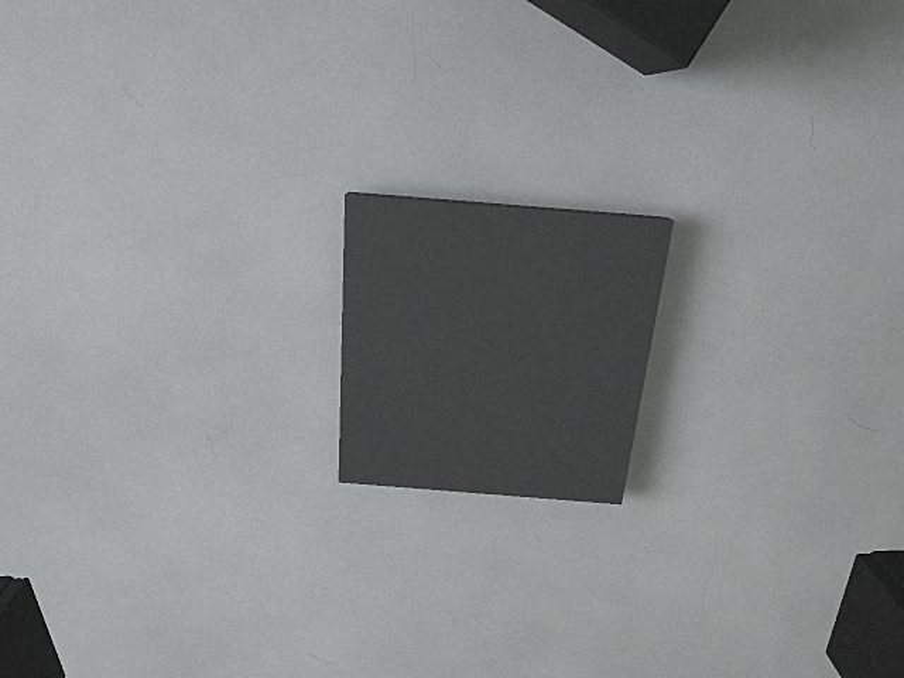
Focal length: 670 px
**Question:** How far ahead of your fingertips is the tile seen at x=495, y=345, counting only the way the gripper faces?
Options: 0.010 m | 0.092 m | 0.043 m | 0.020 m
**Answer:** 0.092 m

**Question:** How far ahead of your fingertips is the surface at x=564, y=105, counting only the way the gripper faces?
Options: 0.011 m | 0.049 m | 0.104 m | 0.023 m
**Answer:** 0.104 m

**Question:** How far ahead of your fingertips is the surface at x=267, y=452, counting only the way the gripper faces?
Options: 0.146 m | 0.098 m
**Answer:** 0.098 m

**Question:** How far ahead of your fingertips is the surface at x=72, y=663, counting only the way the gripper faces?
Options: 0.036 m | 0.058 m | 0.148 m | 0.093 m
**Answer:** 0.093 m

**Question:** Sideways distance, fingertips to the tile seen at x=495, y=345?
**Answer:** right 0.014 m

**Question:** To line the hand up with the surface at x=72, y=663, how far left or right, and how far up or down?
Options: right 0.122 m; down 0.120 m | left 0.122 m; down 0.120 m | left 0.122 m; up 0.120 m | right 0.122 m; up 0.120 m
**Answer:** left 0.122 m; down 0.120 m

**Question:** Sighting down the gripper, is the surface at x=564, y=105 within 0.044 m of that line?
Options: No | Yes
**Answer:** No

